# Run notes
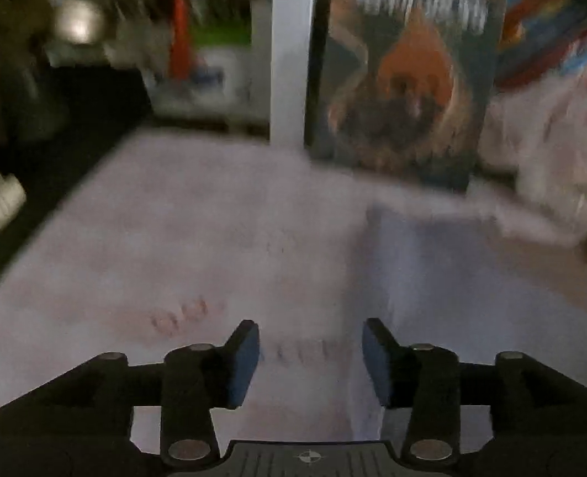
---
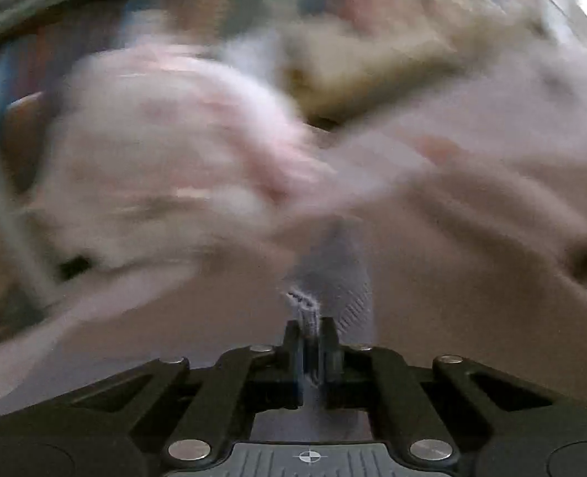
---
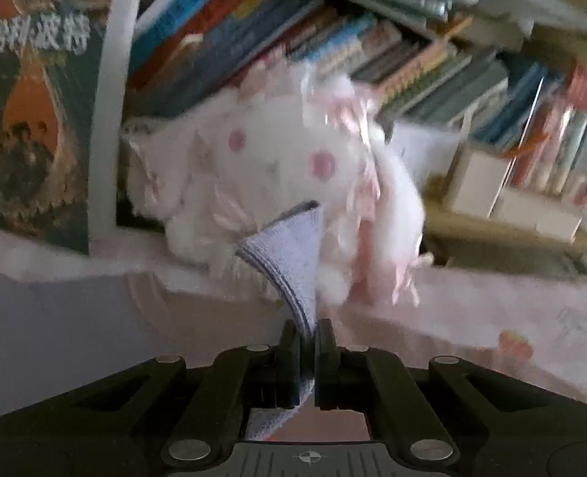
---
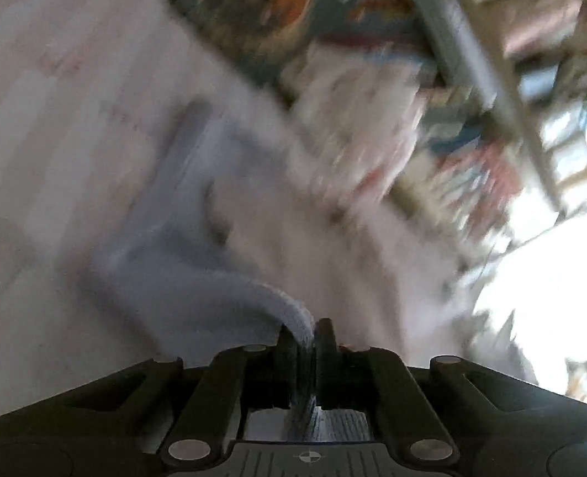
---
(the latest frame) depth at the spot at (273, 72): 19.8 inches.
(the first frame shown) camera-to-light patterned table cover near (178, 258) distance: 12.6 inches.
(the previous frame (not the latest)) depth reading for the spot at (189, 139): 12.3 inches.
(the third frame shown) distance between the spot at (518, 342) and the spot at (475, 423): 12.7 inches.
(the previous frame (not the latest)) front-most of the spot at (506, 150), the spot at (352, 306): The spot at (352, 306).
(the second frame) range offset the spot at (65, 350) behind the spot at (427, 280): 1.9 inches.
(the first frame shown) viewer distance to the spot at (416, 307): 10.9 inches.
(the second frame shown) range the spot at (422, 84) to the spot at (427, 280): 12.8 inches.
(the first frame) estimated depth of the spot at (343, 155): 16.4 inches.
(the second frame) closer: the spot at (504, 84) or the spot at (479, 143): The spot at (479, 143).
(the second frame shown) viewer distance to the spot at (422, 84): 18.1 inches.
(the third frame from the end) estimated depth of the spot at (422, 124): 15.3 inches.
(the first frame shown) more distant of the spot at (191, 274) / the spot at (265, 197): The spot at (265, 197).
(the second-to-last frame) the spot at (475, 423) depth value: 2.5 inches.
